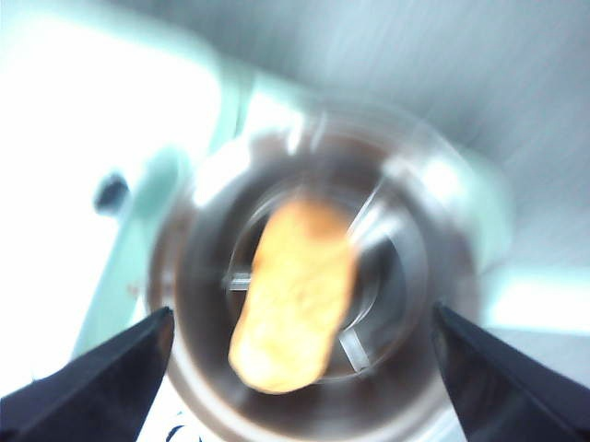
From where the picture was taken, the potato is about nineteen centimetres away.
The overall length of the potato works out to ten centimetres.
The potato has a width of five centimetres.
